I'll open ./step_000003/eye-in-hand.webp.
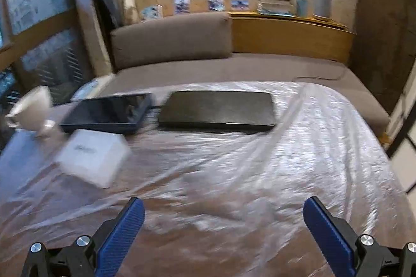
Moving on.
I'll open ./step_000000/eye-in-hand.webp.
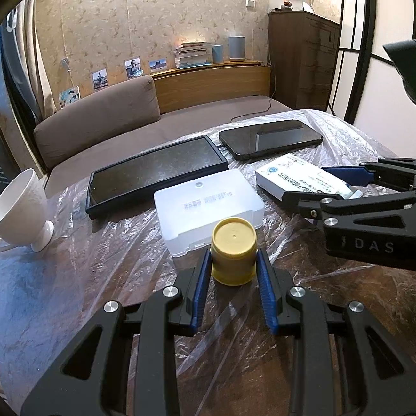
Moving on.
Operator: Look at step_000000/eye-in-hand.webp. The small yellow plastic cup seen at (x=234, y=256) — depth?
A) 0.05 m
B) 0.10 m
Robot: B
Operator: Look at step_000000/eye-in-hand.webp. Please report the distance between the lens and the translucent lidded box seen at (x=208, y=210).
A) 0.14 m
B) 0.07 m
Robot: A
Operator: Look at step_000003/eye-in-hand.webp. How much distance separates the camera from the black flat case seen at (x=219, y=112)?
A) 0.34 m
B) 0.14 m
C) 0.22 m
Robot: C
